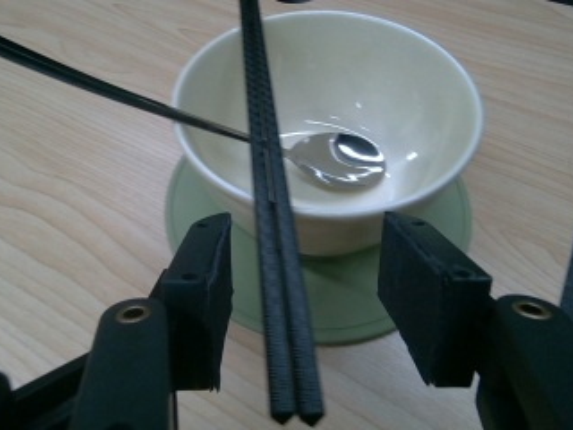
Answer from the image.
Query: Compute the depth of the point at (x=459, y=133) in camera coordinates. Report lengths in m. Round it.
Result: 0.16 m from the camera.
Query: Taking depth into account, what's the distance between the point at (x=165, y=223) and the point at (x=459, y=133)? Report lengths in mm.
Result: roughly 145 mm
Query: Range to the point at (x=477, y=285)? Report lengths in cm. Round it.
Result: I'd estimate 7 cm.
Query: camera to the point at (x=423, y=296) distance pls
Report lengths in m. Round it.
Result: 0.08 m.
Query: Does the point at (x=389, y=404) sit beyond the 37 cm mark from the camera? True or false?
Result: False.
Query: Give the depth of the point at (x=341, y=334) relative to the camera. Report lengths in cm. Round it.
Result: Somewhere near 17 cm.
